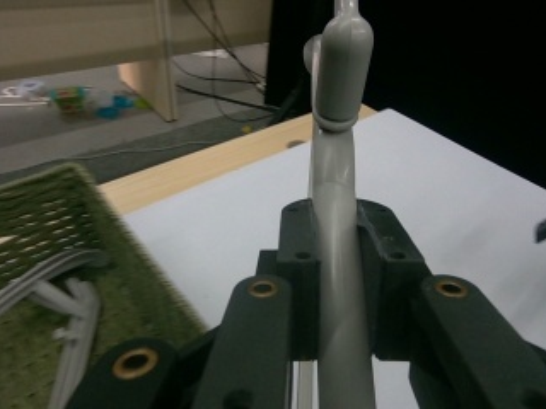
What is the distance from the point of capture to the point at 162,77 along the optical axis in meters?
1.771

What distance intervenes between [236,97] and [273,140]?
1.562 m

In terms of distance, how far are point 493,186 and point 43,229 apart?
630 mm

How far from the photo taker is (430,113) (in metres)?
1.165

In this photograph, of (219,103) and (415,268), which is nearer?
(415,268)

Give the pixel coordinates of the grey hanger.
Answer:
[335, 196]

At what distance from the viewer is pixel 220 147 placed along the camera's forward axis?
0.641 meters

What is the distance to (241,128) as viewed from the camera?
6.207 feet

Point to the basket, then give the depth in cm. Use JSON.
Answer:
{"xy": [36, 212], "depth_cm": 34.9}

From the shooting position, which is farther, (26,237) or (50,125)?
(50,125)

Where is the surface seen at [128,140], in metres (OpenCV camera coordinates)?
(-0.654, -0.293, 1.749)

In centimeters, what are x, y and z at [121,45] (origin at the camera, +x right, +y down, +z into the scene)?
(-62.0, -66.0, 157.8)

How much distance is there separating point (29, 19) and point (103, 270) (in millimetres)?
1372

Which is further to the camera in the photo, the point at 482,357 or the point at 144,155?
the point at 144,155

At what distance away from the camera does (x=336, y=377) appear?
76mm

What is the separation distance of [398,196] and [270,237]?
0.712 feet

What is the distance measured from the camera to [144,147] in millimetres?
1721

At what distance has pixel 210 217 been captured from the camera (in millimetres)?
485

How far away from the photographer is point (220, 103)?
2079 mm
